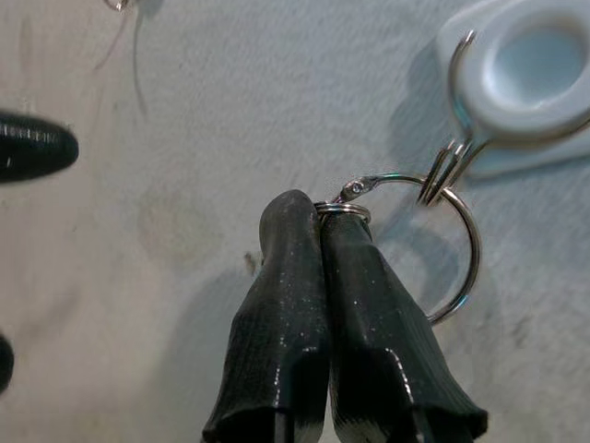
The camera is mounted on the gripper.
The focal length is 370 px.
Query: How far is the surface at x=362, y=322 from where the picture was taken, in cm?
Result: 6.0cm.
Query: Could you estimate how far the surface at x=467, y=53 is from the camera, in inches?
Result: 3.4in.
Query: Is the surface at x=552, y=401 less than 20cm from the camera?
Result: Yes.
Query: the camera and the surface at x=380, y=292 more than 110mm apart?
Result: No.
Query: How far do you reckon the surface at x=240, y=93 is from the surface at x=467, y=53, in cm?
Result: 9.2cm.
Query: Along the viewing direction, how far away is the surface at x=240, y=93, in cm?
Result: 15.2cm.
